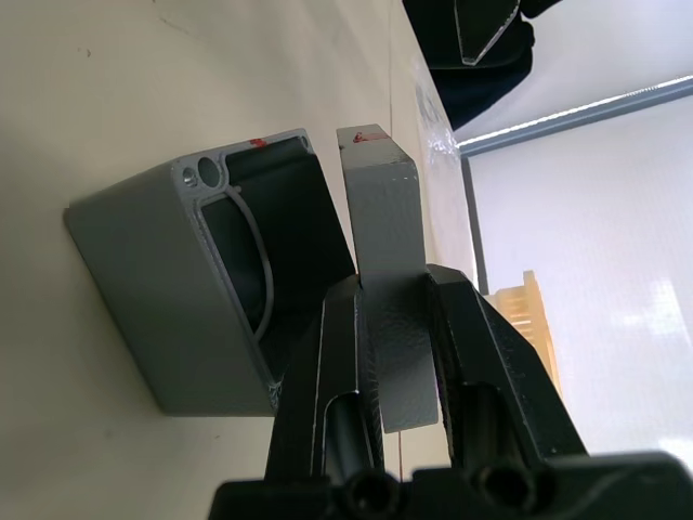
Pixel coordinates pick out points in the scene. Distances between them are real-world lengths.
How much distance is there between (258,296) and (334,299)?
0.189 ft

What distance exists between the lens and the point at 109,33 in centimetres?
13.2

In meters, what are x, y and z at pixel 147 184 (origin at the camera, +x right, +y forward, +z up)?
(-0.047, 0.100, 0.017)

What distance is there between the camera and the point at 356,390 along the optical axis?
0.065 metres

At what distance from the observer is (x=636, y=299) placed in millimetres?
821

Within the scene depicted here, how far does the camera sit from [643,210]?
88.2 cm

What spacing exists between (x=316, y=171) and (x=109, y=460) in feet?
0.367

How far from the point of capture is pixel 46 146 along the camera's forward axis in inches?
4.20

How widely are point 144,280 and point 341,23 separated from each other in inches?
12.29

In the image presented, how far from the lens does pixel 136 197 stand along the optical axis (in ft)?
0.334

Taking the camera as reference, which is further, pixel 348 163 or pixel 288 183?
pixel 288 183

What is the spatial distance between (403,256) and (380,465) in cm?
4.2

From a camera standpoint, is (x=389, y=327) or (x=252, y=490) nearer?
(x=252, y=490)

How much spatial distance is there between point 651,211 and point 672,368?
1.066 feet

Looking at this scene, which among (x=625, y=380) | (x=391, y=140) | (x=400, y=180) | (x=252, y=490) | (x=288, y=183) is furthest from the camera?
(x=625, y=380)

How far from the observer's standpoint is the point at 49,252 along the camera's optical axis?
10.3 cm

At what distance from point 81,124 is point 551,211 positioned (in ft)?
3.289

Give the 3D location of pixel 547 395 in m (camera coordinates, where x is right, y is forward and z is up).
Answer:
(0.030, 0.062, -0.021)

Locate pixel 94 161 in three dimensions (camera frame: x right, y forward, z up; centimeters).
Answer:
(-7.1, 11.9, 2.7)

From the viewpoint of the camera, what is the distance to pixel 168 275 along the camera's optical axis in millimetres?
107

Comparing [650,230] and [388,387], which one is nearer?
[388,387]

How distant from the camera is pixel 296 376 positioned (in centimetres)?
7.0

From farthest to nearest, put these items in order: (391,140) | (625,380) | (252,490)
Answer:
(625,380), (391,140), (252,490)
